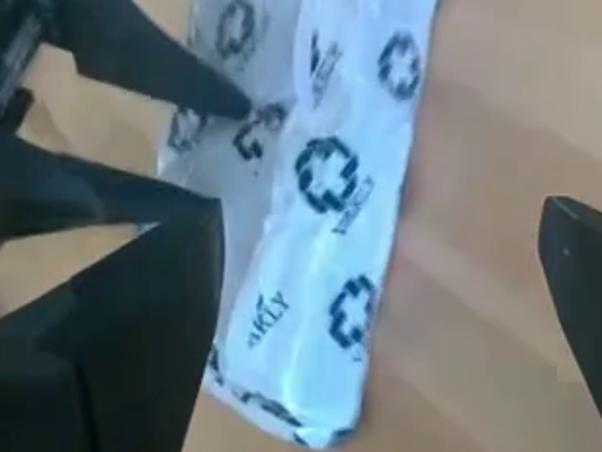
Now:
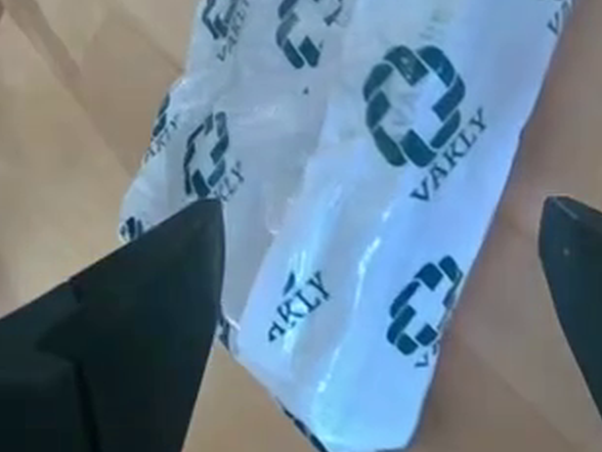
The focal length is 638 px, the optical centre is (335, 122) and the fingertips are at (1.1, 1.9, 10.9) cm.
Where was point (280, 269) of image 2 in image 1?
[252, 294]
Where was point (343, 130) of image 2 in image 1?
[285, 194]
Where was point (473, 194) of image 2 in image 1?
[374, 230]
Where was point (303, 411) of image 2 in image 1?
[277, 395]
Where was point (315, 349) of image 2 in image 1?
[282, 345]
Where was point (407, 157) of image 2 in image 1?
[327, 206]
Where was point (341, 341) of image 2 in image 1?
[299, 336]
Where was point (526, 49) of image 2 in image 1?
[392, 134]
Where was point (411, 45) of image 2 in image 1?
[322, 136]
